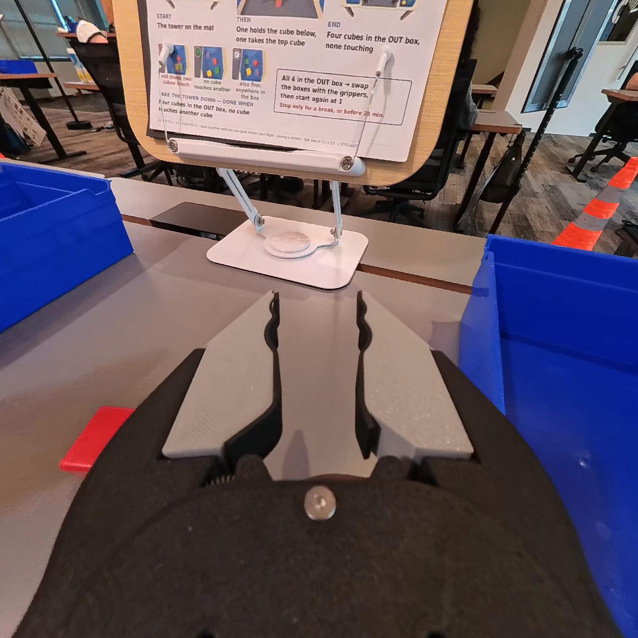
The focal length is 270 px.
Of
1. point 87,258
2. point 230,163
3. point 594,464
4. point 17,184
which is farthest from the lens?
point 17,184

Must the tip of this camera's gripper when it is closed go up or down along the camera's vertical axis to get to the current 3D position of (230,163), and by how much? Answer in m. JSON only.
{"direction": "up", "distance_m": 0.154}

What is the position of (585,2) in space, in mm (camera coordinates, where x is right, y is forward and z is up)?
(827, 831, 984)

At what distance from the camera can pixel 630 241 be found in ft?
6.76

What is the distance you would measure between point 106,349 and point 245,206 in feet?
0.87

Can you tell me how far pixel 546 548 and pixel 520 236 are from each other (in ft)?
8.70

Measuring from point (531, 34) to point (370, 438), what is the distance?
22.770 feet

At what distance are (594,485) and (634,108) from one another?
453.1 centimetres

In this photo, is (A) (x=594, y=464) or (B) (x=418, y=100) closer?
(A) (x=594, y=464)

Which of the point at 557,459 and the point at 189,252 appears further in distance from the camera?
the point at 189,252

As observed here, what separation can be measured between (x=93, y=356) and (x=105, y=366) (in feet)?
0.07

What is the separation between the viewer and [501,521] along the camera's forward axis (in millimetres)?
51

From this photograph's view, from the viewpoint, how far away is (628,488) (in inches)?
7.63

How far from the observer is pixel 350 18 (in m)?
0.23

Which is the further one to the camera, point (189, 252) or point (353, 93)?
point (189, 252)

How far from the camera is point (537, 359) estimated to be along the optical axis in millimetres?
276

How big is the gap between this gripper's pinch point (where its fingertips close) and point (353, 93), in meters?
0.22

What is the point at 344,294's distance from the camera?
13.82 inches

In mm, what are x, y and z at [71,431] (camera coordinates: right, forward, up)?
(-203, 220, -92)

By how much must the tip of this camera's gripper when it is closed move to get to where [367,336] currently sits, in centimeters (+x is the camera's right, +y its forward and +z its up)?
(1.9, -5.0, -2.1)

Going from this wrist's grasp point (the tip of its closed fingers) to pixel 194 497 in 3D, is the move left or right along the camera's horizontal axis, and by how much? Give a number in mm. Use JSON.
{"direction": "left", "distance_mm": 23}

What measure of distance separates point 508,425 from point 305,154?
0.27 metres

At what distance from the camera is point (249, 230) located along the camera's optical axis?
46.5 cm

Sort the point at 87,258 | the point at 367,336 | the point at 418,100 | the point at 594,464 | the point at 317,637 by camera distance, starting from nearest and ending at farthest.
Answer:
the point at 317,637 → the point at 367,336 → the point at 594,464 → the point at 418,100 → the point at 87,258

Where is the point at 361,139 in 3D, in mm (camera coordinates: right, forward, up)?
(40, 253, 170)

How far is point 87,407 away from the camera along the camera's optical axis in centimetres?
23.4

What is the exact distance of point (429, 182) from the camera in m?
1.69
